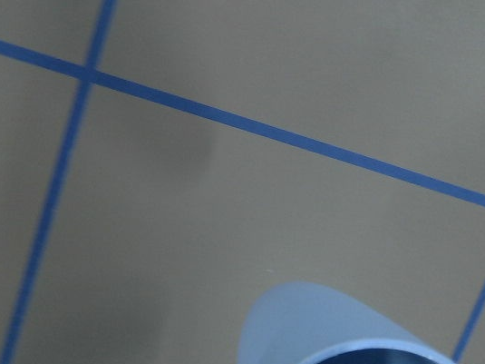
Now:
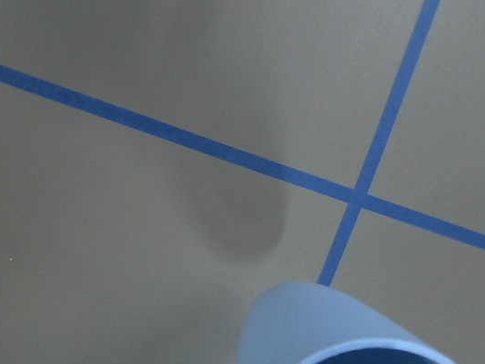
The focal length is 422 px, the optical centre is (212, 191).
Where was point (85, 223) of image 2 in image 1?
[328, 242]
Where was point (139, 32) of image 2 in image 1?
[375, 98]
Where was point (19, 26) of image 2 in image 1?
[290, 98]
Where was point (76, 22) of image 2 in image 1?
[331, 93]
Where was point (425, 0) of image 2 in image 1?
out of view
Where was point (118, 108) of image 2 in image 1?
[357, 155]
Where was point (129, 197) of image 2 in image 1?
[361, 220]
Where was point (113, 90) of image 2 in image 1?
[354, 142]
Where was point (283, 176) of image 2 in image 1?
[470, 199]
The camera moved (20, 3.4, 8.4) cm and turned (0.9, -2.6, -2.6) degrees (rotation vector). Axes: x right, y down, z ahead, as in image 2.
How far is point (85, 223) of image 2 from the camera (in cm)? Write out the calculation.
In image 1: (328, 242)
Lens distortion: small
With the camera's turn undone = (328, 242) rotated by (-0.9, 2.6, 2.6) degrees = (346, 255)
Disparity in x = 346 − 85 = 261 px
Pixels from centre = 346 − 212 = 134 px
Depth = (focal length × move right − pixels from centre × move ahead) ÷ disparity = (422 × 20 − 134 × 8.4) ÷ 261 = (8440 − 1125.6) ÷ 261 = 7314.4 ÷ 261 = 28.0 cm
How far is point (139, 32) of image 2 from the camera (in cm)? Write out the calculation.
In image 1: (375, 98)
Lens distortion: small
With the camera's turn undone = (375, 98) rotated by (-0.9, 2.6, 2.6) degrees = (401, 111)
Disparity in x = 401 − 139 = 262 px
Pixels from centre = 401 − 212 = 189 px
Depth = (focal length × move right − pixels from centre × move ahead) ÷ disparity = (422 × 20 − 189 × 8.4) ÷ 262 = (8440 − 1587.6) ÷ 262 = 6852.4 ÷ 262 = 26.2 cm
